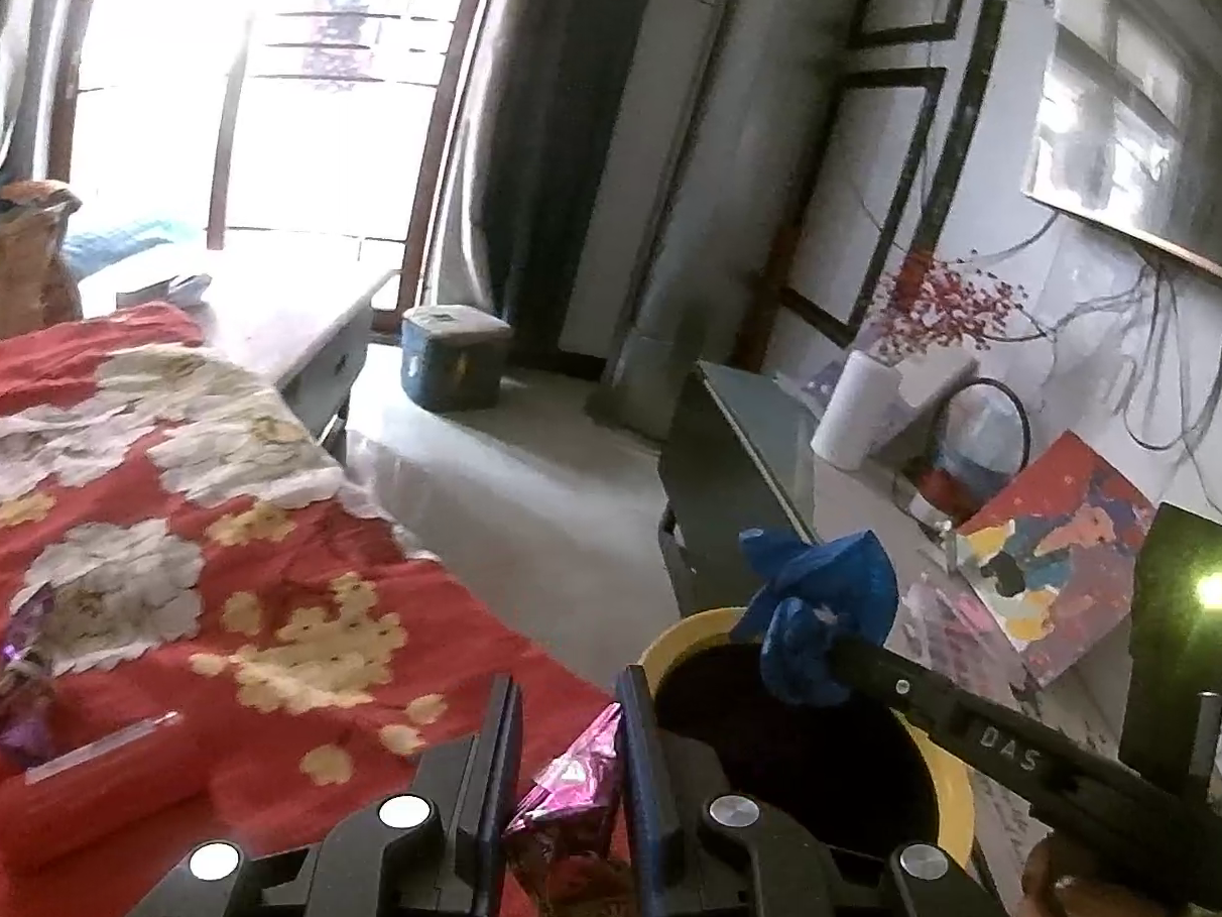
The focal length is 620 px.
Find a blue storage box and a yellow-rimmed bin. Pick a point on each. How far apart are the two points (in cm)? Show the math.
Blue storage box: pixel (452, 361), depth ≈ 167.0 cm
Yellow-rimmed bin: pixel (684, 636), depth ≈ 43.0 cm
Offset in the image plane ≈ 70.5 cm
Depth offset = 167.0 − 43.0 = 124.0 cm
Straight-line distance = √(offset in the image plane² + depth offset²) = √(70.5² + 124.0²) = 142.6 cm
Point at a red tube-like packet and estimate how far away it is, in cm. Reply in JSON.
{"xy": [104, 795], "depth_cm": 16.2}
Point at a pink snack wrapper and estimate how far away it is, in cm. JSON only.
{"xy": [578, 790], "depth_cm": 9.6}
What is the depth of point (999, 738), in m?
0.137
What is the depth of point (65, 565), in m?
0.245
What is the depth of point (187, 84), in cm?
150.6
